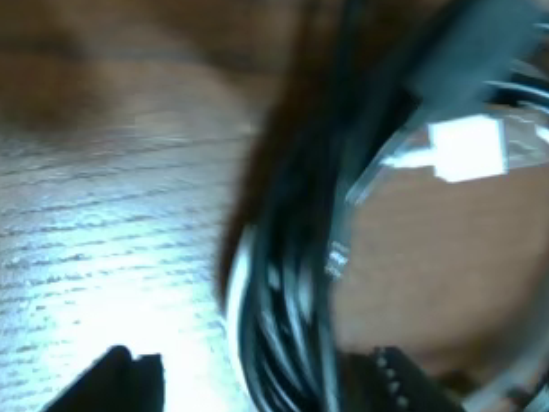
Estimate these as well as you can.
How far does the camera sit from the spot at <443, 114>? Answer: ~12.4 cm
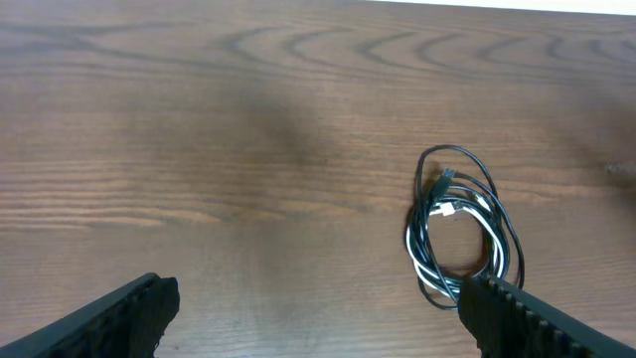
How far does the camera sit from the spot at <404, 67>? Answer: ~48.4 cm
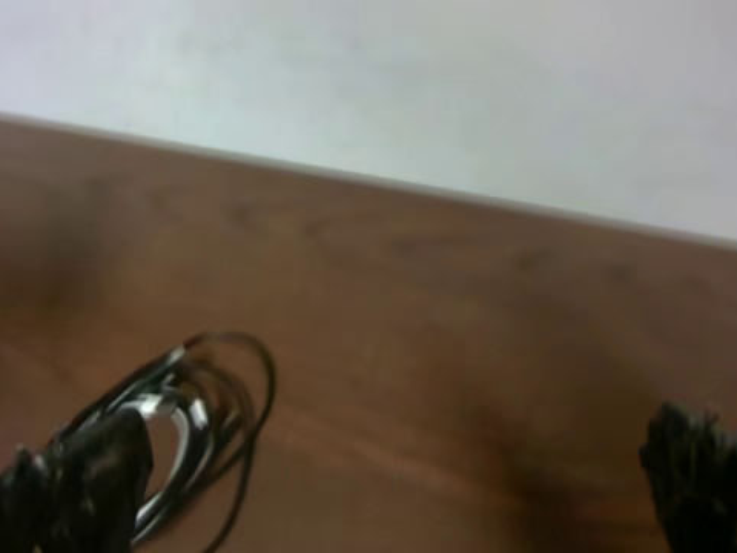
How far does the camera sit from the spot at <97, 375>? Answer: ~43.7 cm
